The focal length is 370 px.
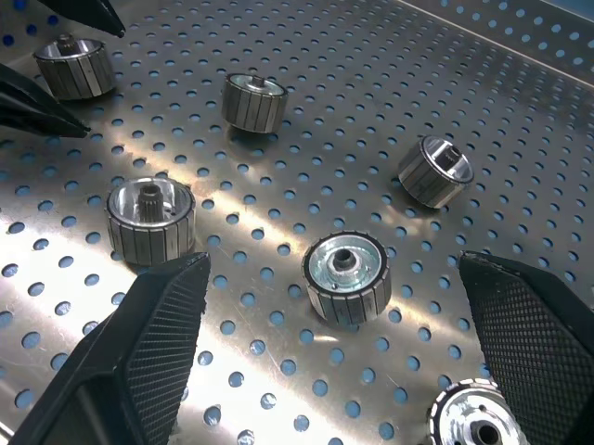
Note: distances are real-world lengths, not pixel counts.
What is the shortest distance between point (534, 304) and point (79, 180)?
0.670ft

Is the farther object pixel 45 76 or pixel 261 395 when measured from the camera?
pixel 45 76

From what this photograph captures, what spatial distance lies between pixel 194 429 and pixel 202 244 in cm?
8.3

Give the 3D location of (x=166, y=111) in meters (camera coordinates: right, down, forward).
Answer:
(-0.079, -0.070, 0.231)

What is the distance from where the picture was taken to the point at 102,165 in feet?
0.66

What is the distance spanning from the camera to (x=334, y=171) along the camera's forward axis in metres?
0.23

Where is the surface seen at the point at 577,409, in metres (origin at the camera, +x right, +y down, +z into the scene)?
(0.048, 0.032, 0.061)

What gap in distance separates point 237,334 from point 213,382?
0.02m

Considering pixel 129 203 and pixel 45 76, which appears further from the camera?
pixel 45 76

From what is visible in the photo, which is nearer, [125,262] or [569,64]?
[125,262]

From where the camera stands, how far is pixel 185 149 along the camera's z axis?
0.713 feet

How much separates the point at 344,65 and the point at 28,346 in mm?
273

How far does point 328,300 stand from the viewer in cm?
15.0

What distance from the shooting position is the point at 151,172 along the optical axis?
20.4 cm

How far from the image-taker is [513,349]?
7.7 centimetres

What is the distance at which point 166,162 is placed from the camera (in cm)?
21.0

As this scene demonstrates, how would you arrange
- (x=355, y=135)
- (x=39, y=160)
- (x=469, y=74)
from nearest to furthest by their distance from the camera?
(x=39, y=160), (x=355, y=135), (x=469, y=74)

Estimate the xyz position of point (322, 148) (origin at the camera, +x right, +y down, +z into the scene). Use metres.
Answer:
(0.020, -0.047, 0.237)

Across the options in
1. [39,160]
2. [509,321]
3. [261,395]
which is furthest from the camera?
[39,160]

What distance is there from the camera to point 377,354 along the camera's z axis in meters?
0.17

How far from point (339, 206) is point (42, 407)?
0.18 metres

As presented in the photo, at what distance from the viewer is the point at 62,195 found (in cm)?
18.6

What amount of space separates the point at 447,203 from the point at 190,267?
176mm
